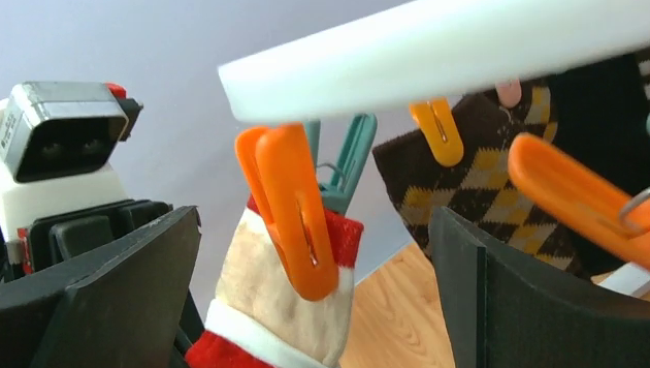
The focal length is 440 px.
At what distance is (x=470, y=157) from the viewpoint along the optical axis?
20.9 centimetres

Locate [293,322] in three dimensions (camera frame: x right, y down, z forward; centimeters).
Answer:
(-1.2, 5.2, 17.0)

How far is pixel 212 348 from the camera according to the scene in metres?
0.18

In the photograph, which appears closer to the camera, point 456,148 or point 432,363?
point 456,148

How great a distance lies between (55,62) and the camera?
51.1 centimetres

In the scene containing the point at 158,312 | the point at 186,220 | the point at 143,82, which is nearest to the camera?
the point at 158,312

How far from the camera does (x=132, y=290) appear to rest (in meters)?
0.10

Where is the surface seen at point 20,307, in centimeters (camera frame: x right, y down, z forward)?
(-4.6, 1.9, 6.8)

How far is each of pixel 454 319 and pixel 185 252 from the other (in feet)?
0.27

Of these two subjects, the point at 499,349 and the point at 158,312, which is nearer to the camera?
the point at 499,349

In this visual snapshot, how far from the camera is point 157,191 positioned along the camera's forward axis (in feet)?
2.02

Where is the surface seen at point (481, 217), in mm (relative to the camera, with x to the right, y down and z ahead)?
(81, 17, 230)

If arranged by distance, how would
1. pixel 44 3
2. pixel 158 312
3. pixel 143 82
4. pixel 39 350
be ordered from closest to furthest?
pixel 39 350 < pixel 158 312 < pixel 44 3 < pixel 143 82

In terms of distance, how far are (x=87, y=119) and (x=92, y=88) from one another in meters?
0.02

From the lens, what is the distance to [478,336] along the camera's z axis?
10.3 centimetres

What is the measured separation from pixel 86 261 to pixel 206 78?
20.37 inches

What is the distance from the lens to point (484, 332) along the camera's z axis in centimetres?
9.9

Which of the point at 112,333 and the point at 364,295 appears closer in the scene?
the point at 112,333

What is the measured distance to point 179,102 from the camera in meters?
0.58

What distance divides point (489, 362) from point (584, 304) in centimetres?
3.3

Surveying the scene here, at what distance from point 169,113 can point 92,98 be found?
396mm

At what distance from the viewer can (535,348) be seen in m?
0.07

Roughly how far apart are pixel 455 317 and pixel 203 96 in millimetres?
529
